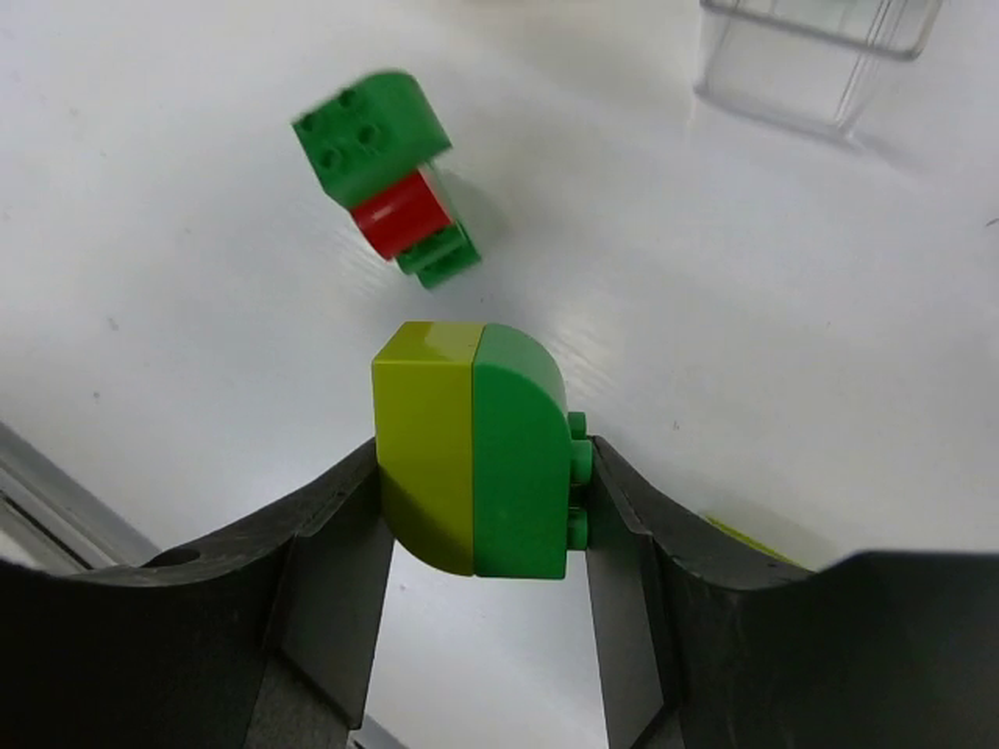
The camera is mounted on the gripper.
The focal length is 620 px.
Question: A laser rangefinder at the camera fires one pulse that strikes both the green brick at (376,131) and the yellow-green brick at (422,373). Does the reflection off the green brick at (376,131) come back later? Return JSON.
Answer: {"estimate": "yes"}

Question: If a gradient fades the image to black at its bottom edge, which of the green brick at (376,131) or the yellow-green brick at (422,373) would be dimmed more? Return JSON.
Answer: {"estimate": "the yellow-green brick"}

